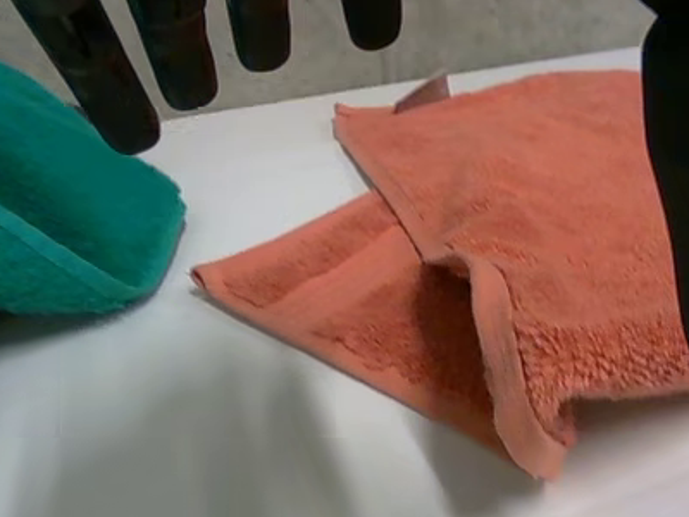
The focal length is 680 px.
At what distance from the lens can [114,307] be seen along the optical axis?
0.284 meters

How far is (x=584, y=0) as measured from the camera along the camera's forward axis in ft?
2.317

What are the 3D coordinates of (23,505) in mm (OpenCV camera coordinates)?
(-93, 72, 197)

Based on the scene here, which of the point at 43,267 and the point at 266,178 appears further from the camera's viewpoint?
the point at 266,178

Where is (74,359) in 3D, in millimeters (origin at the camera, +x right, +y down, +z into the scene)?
(-102, 38, 261)

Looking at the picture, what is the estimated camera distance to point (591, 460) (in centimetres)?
18.8

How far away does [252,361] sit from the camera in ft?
0.819

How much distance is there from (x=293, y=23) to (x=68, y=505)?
523mm

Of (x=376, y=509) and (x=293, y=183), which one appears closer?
(x=376, y=509)

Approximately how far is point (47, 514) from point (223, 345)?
0.086m

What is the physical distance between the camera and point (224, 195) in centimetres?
42.0

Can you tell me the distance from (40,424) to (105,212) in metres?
0.115

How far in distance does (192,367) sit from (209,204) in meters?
0.177

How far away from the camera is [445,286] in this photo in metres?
0.270

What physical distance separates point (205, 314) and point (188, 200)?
5.93 inches

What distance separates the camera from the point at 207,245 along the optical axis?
1.142ft

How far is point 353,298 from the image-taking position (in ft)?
0.902

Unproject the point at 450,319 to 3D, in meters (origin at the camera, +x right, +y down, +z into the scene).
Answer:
(0.040, 0.023, 0.251)

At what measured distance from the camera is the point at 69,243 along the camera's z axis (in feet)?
0.952

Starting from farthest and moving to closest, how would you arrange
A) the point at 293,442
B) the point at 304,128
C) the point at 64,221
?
1. the point at 304,128
2. the point at 64,221
3. the point at 293,442

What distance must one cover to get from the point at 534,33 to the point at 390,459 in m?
0.614

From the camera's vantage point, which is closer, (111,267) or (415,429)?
(415,429)

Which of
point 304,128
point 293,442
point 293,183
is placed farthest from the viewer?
point 304,128
